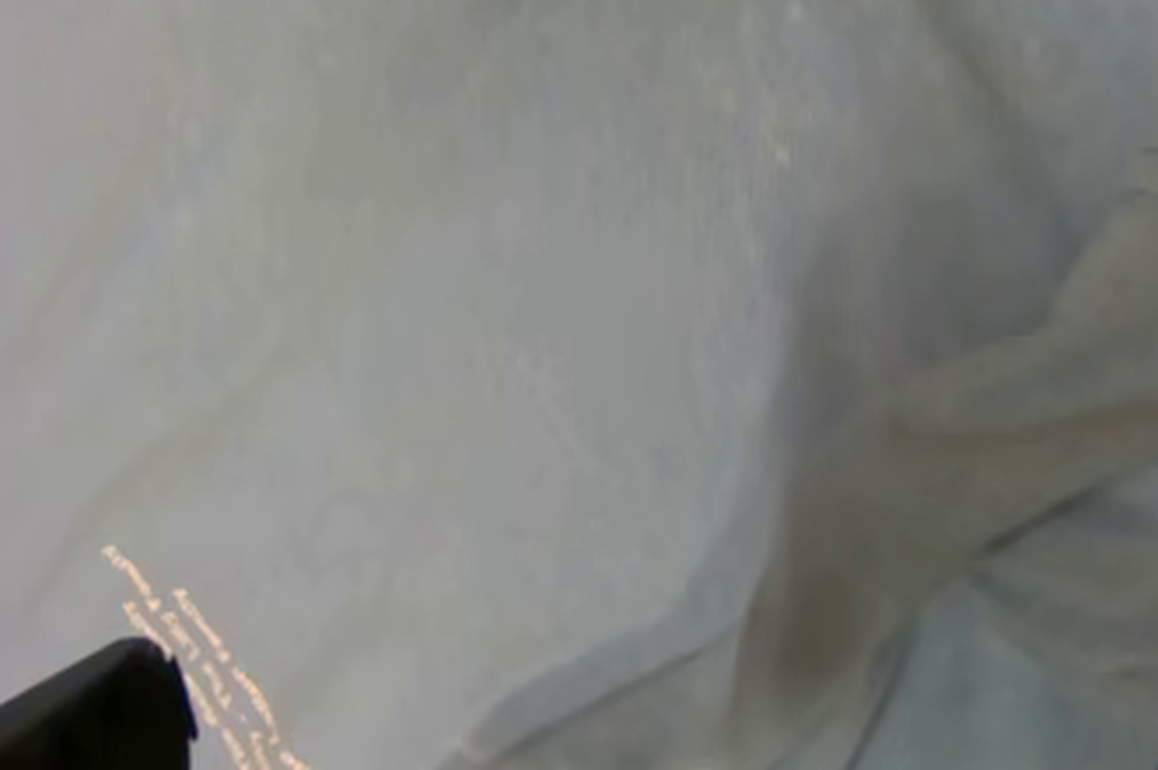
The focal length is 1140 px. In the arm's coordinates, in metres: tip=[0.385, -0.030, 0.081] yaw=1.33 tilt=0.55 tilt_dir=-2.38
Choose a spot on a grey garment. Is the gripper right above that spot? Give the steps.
Grey garment: pixel (697, 281)
Going straight down, the gripper lands at: (950, 445)
Offset right in the image ≈ -0.044 m
Offset up in the image ≈ 0.021 m
Image right, in the arm's axes = (cos(yaw), sin(yaw)) = (cos(1.33), sin(1.33)) = (0.238, 0.971)
Image up, in the arm's axes = (-sin(yaw), cos(yaw)) = (-0.971, 0.238)
Move = offset right × image right + offset up × image up = -0.044 × (0.238, 0.971) + 0.021 × (-0.971, 0.238) = (-0.031, -0.038) m
New position = tip + move = (0.385, -0.030) + (-0.031, -0.038) = (0.354, -0.068) m
Distance to move = √((-0.031)² + (-0.038)²) = 0.049 m
Lined up (within 0.02 m)? 0.049 ≥ 0.02, so no
